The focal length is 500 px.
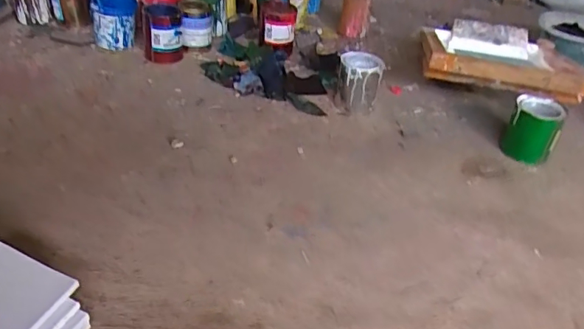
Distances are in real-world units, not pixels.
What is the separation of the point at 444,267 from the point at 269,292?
0.313m

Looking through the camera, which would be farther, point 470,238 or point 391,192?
point 391,192

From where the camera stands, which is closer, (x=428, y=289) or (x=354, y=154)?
(x=428, y=289)

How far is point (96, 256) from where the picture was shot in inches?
31.51

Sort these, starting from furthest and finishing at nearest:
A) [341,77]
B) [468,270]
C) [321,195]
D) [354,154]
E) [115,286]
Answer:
[341,77] → [354,154] → [321,195] → [468,270] → [115,286]

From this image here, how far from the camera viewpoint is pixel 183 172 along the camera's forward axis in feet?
3.329

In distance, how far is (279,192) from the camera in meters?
1.020

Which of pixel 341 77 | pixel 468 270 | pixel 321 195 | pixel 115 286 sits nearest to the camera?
pixel 115 286

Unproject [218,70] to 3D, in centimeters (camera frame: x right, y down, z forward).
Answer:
(-19.0, -24.4, 128.5)

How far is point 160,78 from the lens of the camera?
1.239m

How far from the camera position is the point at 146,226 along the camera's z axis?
0.884 meters

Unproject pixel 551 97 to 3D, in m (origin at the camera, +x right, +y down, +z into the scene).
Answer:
(0.573, -0.149, 1.094)

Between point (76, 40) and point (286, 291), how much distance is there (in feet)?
3.113

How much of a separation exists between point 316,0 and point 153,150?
89.0cm

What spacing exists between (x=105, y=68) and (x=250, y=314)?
32.37 inches

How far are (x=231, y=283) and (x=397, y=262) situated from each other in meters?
0.289

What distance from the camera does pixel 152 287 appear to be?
77.4 centimetres

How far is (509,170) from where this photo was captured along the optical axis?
1116 millimetres

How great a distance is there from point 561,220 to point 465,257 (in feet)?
0.806

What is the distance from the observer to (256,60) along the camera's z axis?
1290 mm

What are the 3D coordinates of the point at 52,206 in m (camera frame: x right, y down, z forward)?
(-0.437, 0.077, 0.904)

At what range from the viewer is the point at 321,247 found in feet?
2.910

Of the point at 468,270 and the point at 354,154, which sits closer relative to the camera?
the point at 468,270
